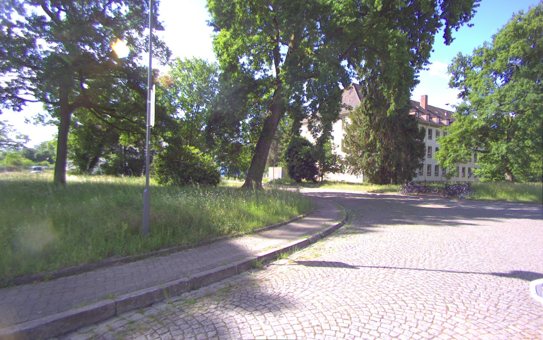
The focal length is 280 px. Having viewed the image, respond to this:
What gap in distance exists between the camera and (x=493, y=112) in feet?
114

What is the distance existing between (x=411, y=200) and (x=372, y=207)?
16.6 ft

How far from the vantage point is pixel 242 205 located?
8.44 m

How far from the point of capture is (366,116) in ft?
107

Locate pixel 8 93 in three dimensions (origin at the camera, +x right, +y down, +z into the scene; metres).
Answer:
(-15.57, -4.43, 16.38)

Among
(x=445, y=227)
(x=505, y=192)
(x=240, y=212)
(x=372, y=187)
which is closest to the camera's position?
(x=240, y=212)

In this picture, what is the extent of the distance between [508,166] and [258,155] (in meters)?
36.7

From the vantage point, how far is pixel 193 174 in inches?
916

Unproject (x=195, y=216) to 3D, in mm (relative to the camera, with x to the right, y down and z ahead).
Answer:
(-1849, 1011, 6595)

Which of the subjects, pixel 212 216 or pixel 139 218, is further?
pixel 212 216

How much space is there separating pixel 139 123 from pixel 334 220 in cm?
2056

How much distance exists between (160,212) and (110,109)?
1915cm

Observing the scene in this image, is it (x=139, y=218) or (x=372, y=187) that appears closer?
(x=139, y=218)

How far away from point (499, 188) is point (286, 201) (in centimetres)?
1921

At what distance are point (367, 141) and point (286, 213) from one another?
25509mm

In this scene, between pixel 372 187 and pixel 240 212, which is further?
pixel 372 187

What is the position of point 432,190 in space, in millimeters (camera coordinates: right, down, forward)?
(15840, 1777, 27801)

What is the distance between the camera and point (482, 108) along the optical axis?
3625 centimetres

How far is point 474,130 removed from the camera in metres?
37.7

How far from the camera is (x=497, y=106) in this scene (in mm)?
33888

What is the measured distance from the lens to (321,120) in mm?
12895

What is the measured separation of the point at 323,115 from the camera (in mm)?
12999

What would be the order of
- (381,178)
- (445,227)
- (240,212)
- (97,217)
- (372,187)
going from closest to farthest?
(97,217), (240,212), (445,227), (372,187), (381,178)
